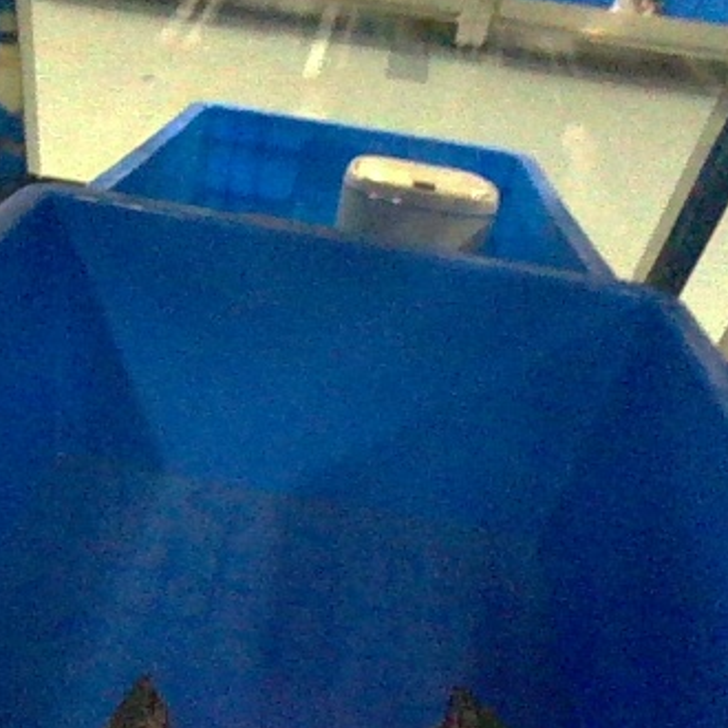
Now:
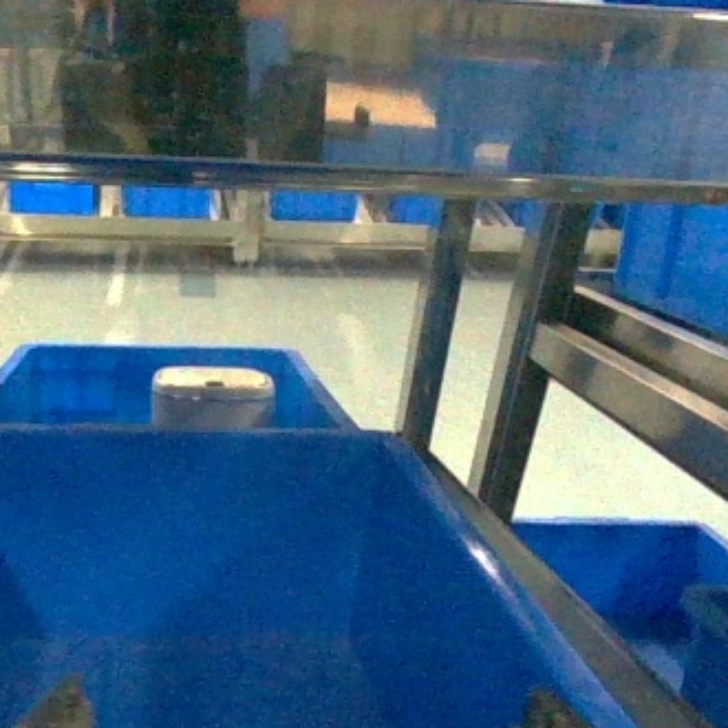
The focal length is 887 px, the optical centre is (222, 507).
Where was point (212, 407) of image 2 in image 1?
[416, 216]
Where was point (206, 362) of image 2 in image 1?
[414, 157]
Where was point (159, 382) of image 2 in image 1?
[354, 174]
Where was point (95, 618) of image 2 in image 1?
[225, 462]
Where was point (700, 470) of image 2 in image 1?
out of view
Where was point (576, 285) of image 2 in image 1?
out of view
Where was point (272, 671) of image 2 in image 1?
[430, 571]
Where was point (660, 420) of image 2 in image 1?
out of view
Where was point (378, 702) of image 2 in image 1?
[561, 643]
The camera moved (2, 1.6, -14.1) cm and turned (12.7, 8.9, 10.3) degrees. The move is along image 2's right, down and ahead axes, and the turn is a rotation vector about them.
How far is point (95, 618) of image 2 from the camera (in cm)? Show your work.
Match in image 1: (225, 462)
Lens distortion: small
Without the rotation = (225, 462) rotated by (-12.7, -8.9, -10.3) degrees = (95, 673)
Disparity in y = 673 - 618 = 55 px
Pixels from centre = 673 - 507 = 166 px
Depth = (focal length · move down - pixels from centre · move ahead) / disparity = (887 · 1.6 - 166 · (-14.1)) / 55 = (1419.2 - (-2340.6)) / 55 = 3759.8 / 55 = 68.4 cm
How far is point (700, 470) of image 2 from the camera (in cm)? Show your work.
Match in image 1: out of view, so can't triangulate
Depth ≈ 69.4 cm
